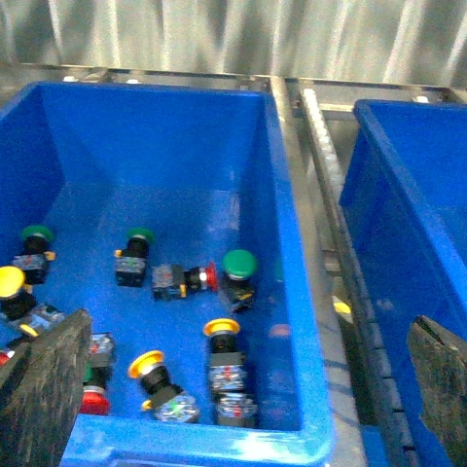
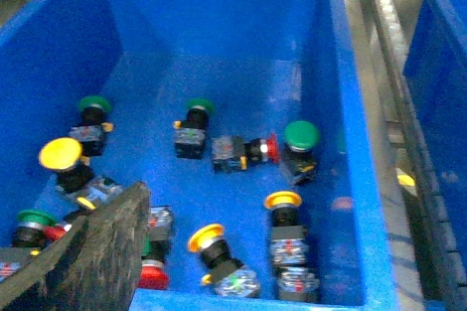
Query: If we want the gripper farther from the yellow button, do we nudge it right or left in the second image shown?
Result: right
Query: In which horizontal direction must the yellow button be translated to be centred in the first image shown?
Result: right
